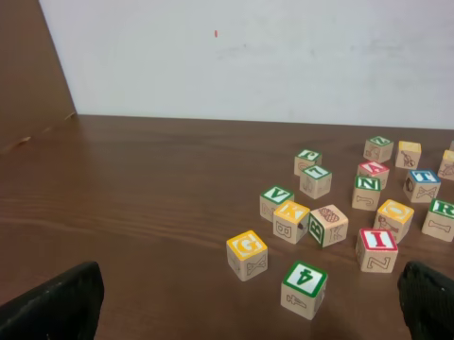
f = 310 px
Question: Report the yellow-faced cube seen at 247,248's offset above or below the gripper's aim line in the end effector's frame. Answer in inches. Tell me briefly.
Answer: It's 4.8 in down in the gripper's frame.

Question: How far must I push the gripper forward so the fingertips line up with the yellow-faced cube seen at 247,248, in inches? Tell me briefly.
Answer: 6.1 in forward.

